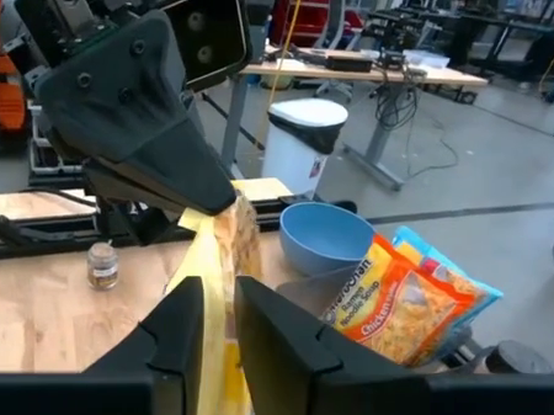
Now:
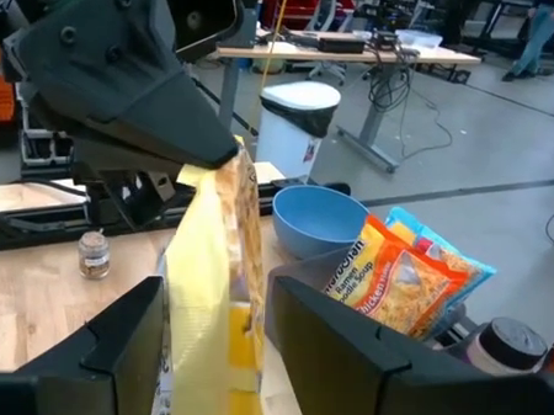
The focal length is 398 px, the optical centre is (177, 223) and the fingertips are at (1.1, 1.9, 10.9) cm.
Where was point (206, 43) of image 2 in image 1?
[214, 76]
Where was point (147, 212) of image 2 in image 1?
[153, 232]
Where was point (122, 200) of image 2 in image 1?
[129, 218]
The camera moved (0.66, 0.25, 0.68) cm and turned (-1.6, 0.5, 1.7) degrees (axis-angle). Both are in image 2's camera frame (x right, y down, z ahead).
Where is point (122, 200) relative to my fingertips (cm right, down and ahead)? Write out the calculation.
Match in image 1: (129, 218)
Lens distortion: small
Corrected for the turn = (129, 218) rotated by (1.6, -0.5, -1.7) degrees = (125, 208)
Parallax in y = 208 - 200 = 8 px, too small to triangulate
Depth: about 21.9 cm
Right of the camera = (x - centre x) * depth / focal length = (122 - 177) * 21.9 / 398 = -3.0 cm
Down from the camera = (y - centre y) * depth / focal length = (200 - 223) * 21.9 / 398 = -1.3 cm
Offset = (right, down, depth) - fingertips = (-3.0, -1.3, 21.9) - (1.1, 1.9, 10.9) = (-4.1, -3.2, 11.0) cm
Between the fingers? no
